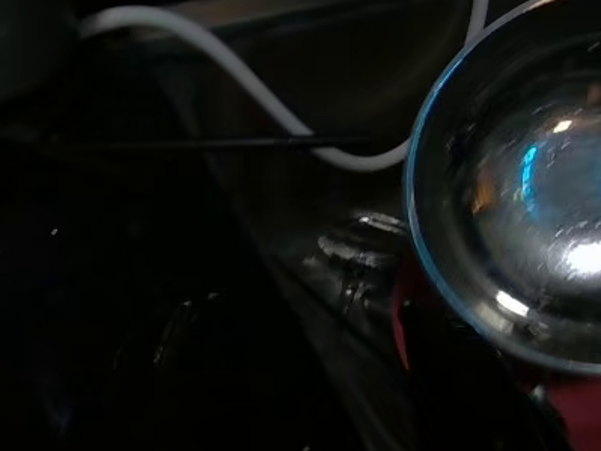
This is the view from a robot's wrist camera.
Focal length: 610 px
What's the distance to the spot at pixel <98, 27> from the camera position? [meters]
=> I'd say 0.296m.
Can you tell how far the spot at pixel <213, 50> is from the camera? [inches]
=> Somewhere near 13.0in.
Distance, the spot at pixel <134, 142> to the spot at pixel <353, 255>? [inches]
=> Close to 10.9in.
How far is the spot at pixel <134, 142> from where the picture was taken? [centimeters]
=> About 23.9cm from the camera.
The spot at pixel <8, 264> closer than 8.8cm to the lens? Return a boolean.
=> false
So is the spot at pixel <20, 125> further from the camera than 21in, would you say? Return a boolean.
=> false
